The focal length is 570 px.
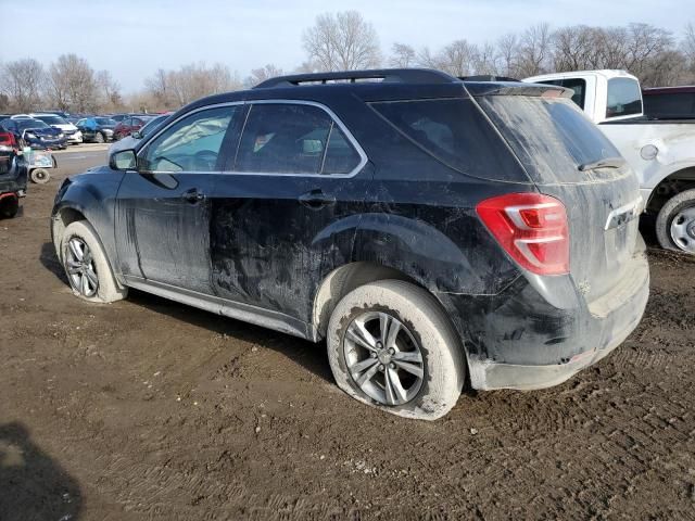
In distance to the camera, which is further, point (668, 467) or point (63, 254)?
point (63, 254)

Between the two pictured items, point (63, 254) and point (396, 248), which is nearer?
point (396, 248)

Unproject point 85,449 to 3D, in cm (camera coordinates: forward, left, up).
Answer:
(291, 135, -97)

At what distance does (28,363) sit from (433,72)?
10.7 ft

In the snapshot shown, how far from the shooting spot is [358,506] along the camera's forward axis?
2.48m

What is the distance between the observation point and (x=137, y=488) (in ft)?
8.59

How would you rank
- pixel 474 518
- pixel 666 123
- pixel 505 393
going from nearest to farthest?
pixel 474 518, pixel 505 393, pixel 666 123

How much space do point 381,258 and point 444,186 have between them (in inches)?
19.3

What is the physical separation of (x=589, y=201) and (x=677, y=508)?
1.40 m

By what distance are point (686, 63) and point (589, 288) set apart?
5617 cm

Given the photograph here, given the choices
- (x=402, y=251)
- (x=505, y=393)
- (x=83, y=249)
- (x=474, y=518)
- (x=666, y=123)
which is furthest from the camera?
(x=666, y=123)

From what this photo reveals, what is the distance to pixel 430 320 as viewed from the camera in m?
2.86

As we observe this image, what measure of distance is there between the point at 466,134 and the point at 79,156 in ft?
84.9

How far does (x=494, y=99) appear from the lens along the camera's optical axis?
282 centimetres

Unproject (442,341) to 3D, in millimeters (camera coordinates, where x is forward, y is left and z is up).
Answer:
(2854, -478, -407)

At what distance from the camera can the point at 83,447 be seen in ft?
9.62

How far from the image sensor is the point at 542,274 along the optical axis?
2574mm

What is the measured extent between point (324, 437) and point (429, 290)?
0.96 meters

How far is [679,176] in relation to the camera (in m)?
6.12

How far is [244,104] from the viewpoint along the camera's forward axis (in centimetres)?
370

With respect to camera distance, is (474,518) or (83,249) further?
(83,249)

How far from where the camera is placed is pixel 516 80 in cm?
330

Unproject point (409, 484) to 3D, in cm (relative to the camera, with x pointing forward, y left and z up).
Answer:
(260, -29, -103)
